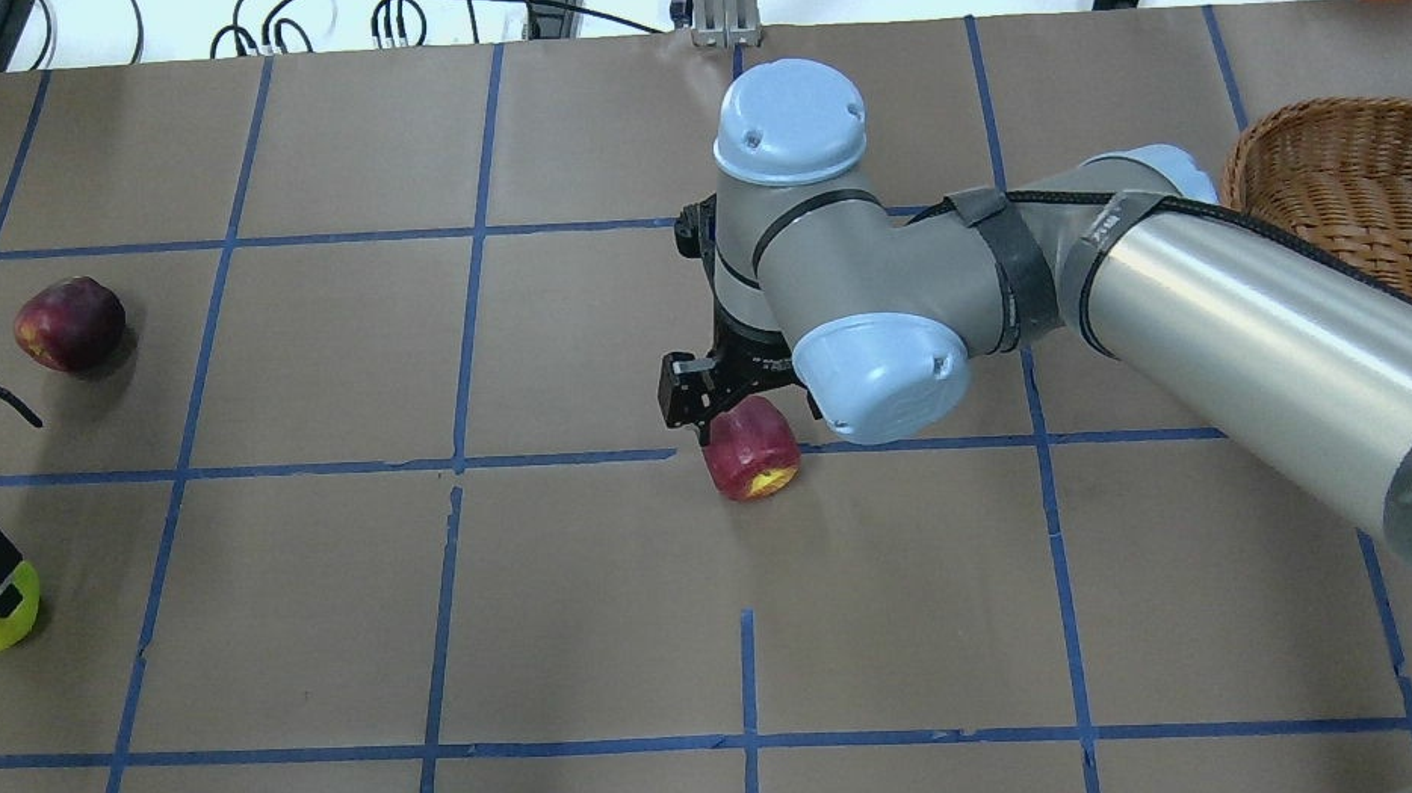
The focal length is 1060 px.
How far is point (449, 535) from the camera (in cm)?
86.7
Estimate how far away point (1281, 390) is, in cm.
38.4
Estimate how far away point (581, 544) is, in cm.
86.2
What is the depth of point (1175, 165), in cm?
50.5
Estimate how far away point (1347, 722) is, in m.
0.769
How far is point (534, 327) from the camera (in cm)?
94.6
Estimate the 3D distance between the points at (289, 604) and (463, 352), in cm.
26.0
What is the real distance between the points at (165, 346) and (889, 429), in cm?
73.3
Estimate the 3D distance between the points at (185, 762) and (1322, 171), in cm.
107.4
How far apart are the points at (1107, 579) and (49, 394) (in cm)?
92.5
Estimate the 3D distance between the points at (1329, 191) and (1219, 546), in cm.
36.0
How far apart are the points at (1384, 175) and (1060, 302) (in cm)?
64.3
